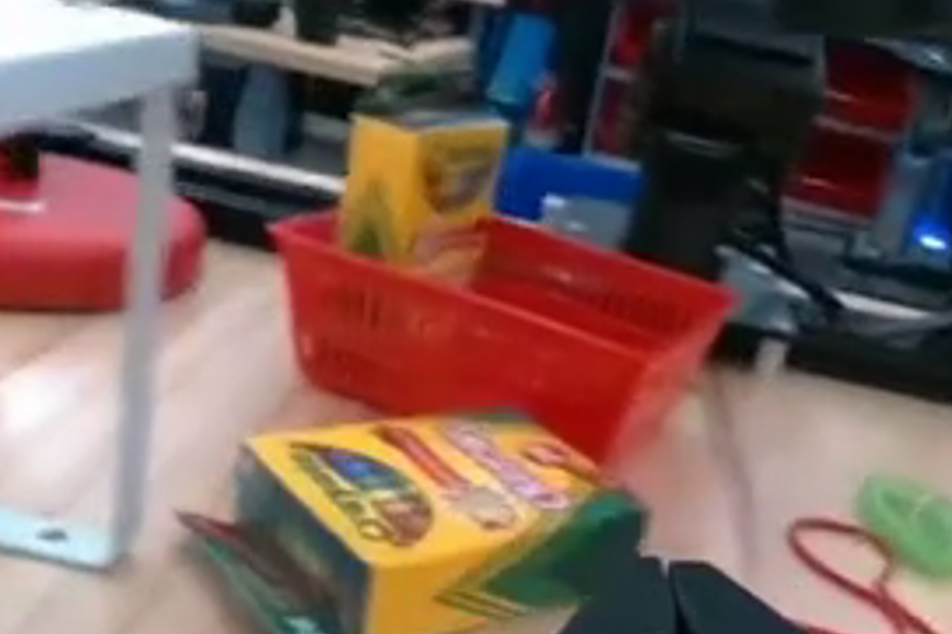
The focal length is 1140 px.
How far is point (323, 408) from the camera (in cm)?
41.4
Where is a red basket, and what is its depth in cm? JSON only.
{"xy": [568, 341], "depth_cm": 37.3}
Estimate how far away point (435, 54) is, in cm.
204.5
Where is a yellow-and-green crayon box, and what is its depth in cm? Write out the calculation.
Pixel: (428, 523)
Endpoints: (205, 557), (643, 510)
Size in the image = √((643 − 205)² + (557 − 510)²) = 441 px
True size ≈ 12.2 cm
Distance = focal length × true size / size in the image = 1140 × 12.2 / 441 = 31.5 cm
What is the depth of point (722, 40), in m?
0.501
